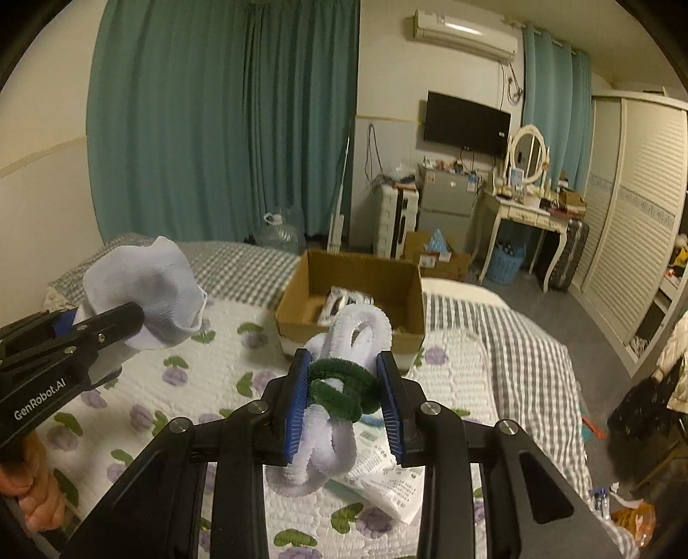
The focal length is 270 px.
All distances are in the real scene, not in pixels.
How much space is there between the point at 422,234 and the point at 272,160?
1.425 metres

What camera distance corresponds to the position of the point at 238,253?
2.238 ft

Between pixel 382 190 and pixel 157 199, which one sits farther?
pixel 382 190

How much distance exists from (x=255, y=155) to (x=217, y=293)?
1.939 metres

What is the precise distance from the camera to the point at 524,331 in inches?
18.27

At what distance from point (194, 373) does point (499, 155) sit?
2400 mm

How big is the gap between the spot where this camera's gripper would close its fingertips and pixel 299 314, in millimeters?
375

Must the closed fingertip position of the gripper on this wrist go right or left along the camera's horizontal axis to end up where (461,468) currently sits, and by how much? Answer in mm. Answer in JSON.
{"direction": "right", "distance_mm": 27}

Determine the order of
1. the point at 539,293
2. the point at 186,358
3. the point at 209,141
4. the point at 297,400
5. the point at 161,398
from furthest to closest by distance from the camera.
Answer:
the point at 539,293
the point at 209,141
the point at 186,358
the point at 161,398
the point at 297,400

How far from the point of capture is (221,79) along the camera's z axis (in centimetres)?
129.3

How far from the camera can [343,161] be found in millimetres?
2050

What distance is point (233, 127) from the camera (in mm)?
1665

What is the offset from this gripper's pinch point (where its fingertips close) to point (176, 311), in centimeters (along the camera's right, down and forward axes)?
(-10.6, -2.2, 1.3)

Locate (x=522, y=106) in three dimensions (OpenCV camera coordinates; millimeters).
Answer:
(1534, -1564, 1471)

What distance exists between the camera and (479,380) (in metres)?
0.401

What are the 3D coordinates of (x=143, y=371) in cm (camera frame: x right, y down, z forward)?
(-35.7, 14.8, 35.6)

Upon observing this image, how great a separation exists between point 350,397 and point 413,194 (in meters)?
1.808

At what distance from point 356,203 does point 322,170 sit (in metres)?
0.417

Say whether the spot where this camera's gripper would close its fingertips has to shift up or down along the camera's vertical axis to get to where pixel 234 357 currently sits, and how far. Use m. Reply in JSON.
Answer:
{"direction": "down", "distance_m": 0.084}

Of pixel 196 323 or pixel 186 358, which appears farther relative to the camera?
pixel 186 358

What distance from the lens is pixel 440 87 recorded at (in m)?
1.549

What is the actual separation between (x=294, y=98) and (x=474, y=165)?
5.256ft

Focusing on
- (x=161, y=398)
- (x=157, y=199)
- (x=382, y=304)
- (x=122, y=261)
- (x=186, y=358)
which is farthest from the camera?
(x=157, y=199)

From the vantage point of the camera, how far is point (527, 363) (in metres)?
0.401

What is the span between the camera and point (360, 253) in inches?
89.39

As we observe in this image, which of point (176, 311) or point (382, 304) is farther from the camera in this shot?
point (382, 304)

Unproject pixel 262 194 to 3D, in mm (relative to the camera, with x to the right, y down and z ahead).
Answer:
(-737, -854, 2228)
